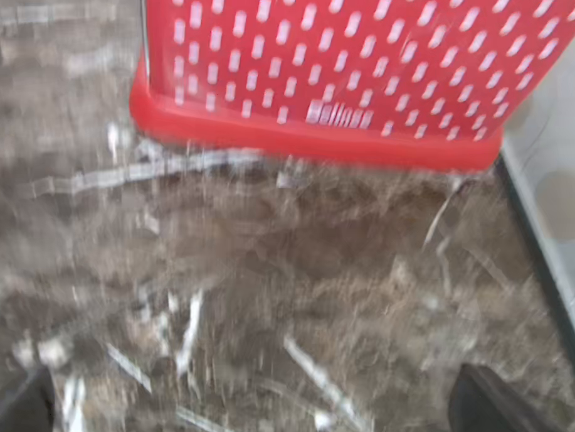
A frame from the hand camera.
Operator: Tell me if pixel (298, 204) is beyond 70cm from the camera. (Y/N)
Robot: N
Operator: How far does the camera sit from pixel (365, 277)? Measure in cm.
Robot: 28.9
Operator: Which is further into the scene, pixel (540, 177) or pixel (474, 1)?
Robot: pixel (540, 177)
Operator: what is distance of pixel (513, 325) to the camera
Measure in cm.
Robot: 29.7
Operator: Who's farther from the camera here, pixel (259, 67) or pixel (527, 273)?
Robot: pixel (527, 273)
